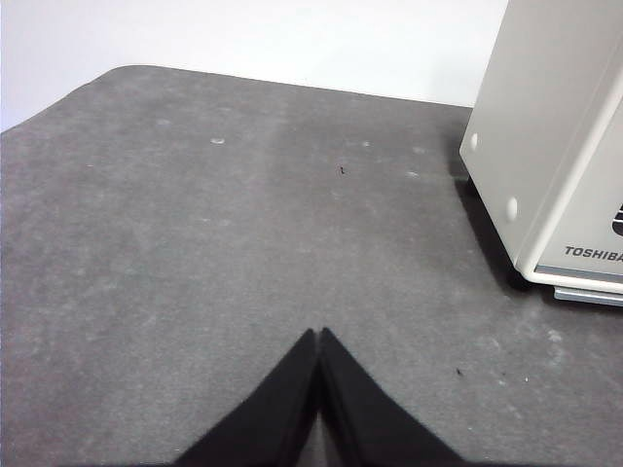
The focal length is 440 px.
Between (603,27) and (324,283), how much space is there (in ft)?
0.75

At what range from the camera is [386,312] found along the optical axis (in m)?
0.30

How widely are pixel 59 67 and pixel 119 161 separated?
1.289ft

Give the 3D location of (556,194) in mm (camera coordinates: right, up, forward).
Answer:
(147, 25, 276)

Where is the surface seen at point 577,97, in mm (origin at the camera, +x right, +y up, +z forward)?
(152, 80, 261)

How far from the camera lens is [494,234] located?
0.40 m

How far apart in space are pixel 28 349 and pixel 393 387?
0.20 meters

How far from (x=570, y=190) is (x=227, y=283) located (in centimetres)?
22.8

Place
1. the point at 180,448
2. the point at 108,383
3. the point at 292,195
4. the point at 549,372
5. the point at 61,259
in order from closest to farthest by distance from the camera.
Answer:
the point at 180,448
the point at 108,383
the point at 549,372
the point at 61,259
the point at 292,195

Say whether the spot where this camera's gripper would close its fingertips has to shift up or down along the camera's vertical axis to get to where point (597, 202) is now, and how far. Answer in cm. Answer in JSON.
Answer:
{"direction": "up", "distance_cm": 4.9}

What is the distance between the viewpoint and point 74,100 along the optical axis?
0.55 metres

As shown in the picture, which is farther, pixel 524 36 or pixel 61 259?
pixel 524 36

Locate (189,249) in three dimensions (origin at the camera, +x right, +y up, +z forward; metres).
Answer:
(-0.098, -0.012, 0.335)

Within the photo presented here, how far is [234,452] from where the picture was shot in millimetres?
70

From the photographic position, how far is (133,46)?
682 mm

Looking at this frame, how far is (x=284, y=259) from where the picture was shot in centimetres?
33.8

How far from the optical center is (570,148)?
265 mm

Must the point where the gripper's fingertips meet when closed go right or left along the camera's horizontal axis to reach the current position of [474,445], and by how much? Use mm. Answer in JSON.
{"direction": "right", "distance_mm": 80}

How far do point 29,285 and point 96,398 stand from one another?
0.11m

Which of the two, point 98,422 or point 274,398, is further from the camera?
point 98,422

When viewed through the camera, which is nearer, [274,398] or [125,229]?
[274,398]

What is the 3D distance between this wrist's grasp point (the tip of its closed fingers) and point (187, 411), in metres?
0.14

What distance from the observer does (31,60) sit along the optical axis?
0.69 metres

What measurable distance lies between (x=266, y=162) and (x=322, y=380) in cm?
38.6

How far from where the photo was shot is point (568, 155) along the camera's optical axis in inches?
10.50

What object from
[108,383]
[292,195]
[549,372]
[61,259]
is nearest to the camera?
[108,383]

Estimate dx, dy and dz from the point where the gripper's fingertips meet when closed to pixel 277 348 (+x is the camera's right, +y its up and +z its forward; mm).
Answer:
(-26, -39, 143)
